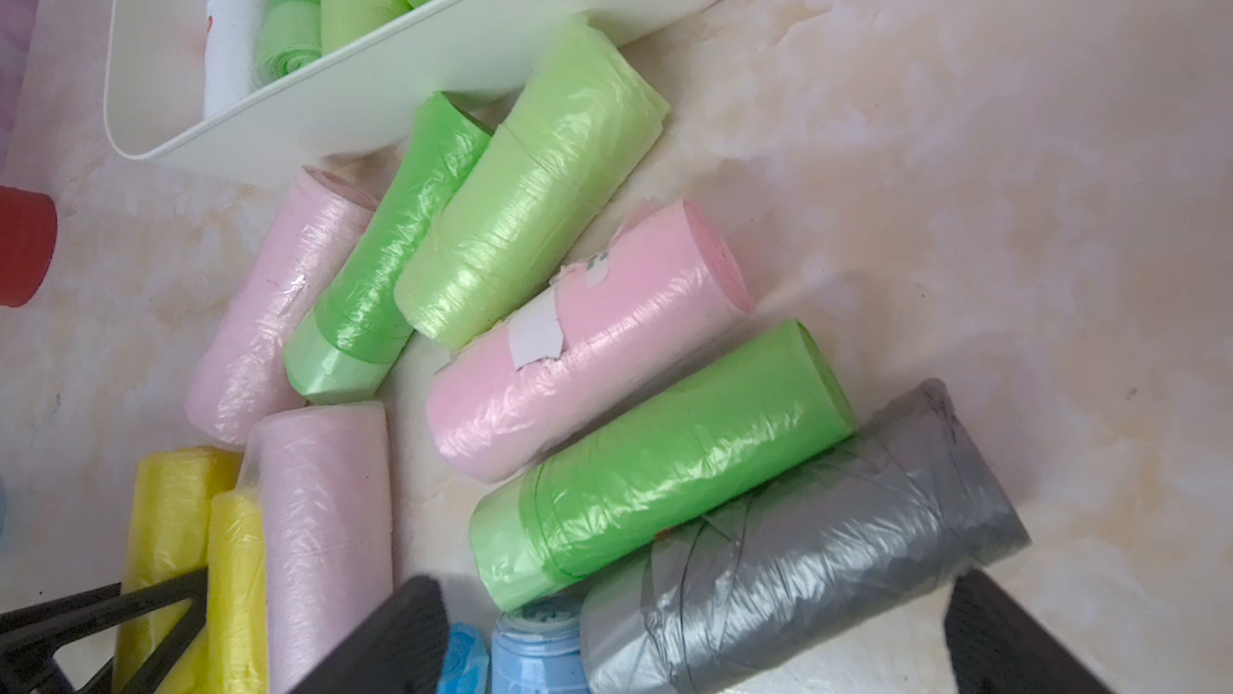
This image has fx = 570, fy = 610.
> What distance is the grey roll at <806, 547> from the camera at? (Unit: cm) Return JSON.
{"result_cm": 17.3}
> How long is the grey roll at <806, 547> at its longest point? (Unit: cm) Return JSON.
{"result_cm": 14.3}
